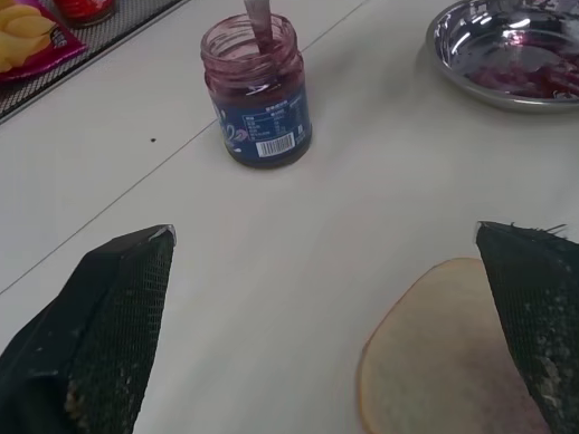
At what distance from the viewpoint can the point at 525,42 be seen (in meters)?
0.318

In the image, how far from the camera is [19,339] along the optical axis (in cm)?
6.2

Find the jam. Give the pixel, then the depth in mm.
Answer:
[257, 98], 240 mm

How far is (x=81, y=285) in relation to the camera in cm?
6.9

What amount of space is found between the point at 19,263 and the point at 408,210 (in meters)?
0.230

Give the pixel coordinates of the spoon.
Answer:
[259,18]

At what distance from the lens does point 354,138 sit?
0.290 meters

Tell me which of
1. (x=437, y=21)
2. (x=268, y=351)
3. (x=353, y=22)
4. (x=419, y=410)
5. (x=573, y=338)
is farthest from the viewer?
(x=353, y=22)

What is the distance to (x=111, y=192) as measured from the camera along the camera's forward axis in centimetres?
29.1

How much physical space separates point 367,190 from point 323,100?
8.9 centimetres

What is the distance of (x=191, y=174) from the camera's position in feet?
0.964

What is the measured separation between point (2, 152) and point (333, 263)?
0.271 metres

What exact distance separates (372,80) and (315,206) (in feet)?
0.400

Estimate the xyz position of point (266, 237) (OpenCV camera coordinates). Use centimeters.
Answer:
(-1.3, 1.1, 25.3)

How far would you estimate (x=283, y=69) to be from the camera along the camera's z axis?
235mm

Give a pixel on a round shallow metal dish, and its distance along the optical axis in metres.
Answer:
(538, 46), 0.314 metres

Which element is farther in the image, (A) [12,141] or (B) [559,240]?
(A) [12,141]

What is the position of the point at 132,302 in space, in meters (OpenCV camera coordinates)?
(-0.027, 0.015, 0.076)

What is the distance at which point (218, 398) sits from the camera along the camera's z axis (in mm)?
202
